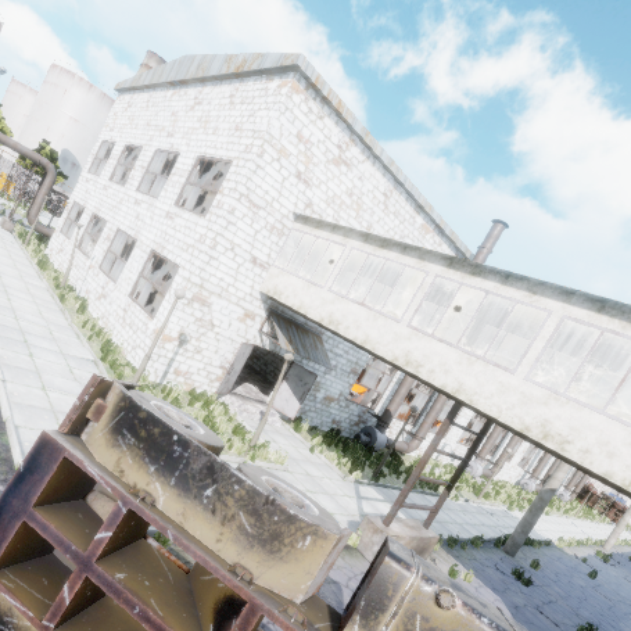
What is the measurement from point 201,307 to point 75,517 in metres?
11.3

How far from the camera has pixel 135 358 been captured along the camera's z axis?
1520 centimetres

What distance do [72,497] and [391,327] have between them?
29.8ft

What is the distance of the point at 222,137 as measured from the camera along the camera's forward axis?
16527 millimetres

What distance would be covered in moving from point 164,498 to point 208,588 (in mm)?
964

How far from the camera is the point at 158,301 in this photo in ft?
83.3

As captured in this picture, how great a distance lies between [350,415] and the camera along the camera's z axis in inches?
884

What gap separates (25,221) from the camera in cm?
3852

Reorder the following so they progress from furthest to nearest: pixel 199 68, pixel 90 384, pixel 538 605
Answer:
1. pixel 199 68
2. pixel 538 605
3. pixel 90 384

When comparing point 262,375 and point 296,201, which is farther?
point 262,375

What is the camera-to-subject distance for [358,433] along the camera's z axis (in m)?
21.9

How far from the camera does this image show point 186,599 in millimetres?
3916

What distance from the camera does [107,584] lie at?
355 centimetres

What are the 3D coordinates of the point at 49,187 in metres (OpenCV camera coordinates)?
(-17.86, -8.44, 29.35)

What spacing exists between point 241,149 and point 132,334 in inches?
299

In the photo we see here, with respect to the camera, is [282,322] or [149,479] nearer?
[149,479]

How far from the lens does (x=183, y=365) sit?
15.4 metres

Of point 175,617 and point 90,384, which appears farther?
point 90,384

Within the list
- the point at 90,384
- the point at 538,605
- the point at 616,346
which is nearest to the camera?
the point at 90,384

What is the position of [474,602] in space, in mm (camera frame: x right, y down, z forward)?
(1320, 2394, 3581)

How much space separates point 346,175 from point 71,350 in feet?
37.4

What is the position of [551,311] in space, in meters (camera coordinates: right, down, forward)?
(4.89, -0.04, 9.74)

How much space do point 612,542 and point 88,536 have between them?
133ft
